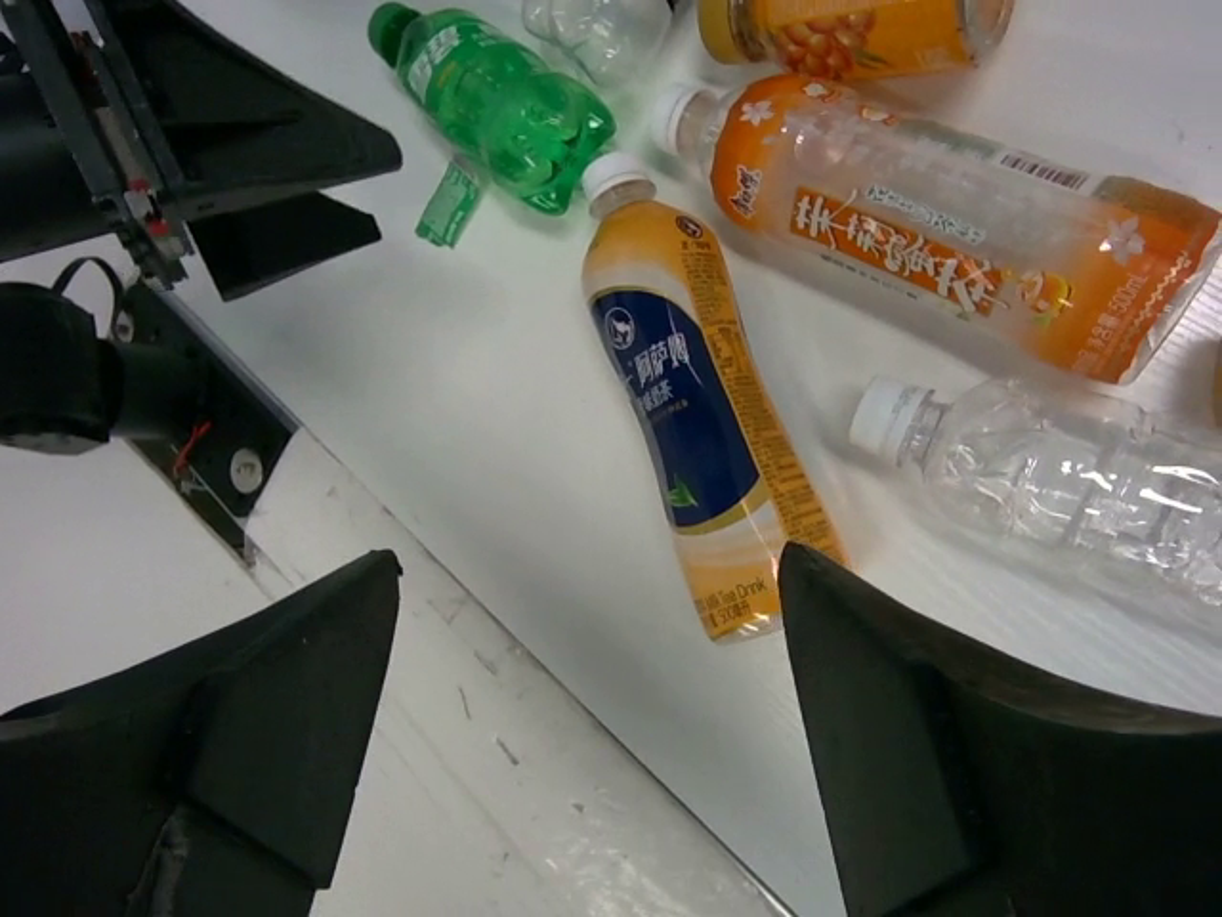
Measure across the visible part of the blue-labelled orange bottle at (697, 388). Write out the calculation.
Real size ≈ 5.3 cm
Edges: (634, 411), (756, 367)
Size in pixels = sqrt((756 - 634)^2 + (411 - 367)^2) = 130 px
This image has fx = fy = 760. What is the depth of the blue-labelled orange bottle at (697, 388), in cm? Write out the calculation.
Depth = focal length * real size / size in pixels = 760 * 5.3 / 130 = 31.0 cm
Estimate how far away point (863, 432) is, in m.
0.285
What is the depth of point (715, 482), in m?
0.292
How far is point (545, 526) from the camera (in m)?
0.399
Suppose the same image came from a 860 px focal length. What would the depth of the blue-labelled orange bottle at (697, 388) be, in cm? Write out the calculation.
Depth = focal length * real size / size in pixels = 860 * 5.3 / 130 = 35.1 cm
